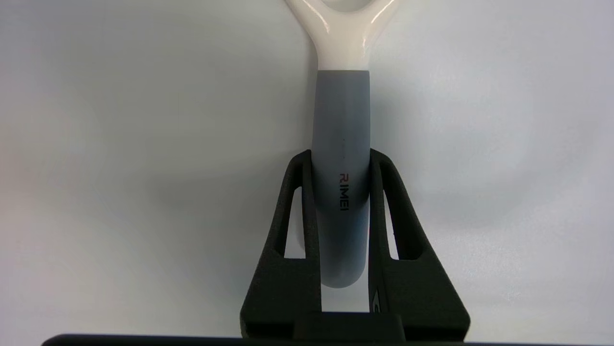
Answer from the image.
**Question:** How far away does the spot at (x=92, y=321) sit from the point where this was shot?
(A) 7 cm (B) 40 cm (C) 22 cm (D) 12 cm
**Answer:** C

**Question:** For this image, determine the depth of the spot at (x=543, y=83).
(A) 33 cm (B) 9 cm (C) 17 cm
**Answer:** C

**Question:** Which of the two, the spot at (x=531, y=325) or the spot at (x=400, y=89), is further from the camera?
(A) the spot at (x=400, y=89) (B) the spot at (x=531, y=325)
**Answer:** B

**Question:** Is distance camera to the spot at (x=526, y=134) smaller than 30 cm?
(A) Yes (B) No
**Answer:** A

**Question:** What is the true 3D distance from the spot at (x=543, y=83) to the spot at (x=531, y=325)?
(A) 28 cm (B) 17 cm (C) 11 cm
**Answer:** B

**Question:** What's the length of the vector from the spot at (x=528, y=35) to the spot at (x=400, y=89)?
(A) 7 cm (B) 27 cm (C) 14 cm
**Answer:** A

